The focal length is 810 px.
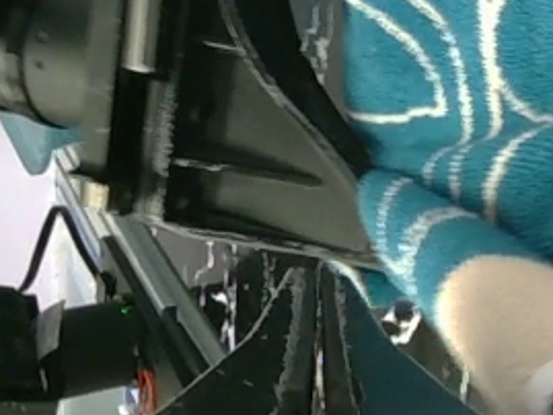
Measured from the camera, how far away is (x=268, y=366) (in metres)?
0.10

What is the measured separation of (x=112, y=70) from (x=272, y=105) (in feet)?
0.16

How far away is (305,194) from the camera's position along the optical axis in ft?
0.82

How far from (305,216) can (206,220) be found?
0.03m

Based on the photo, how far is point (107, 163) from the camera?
250 mm

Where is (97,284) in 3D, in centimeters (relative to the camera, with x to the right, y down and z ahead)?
(-14.4, 6.2, 66.4)

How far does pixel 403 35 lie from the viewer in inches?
9.02

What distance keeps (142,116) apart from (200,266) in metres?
0.24

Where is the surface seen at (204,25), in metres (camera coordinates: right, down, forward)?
(-0.022, -0.055, 0.244)

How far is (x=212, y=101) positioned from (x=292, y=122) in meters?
0.03

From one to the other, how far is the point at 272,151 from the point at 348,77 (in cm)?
3.8

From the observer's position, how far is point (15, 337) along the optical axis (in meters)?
0.54

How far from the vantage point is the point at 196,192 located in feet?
0.85

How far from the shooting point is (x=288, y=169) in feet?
0.82

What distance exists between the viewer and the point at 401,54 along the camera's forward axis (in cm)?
23.1

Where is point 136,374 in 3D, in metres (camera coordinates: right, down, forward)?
(-0.099, 0.120, 0.587)

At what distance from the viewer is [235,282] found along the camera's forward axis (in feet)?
1.44

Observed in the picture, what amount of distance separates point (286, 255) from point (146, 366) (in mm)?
245
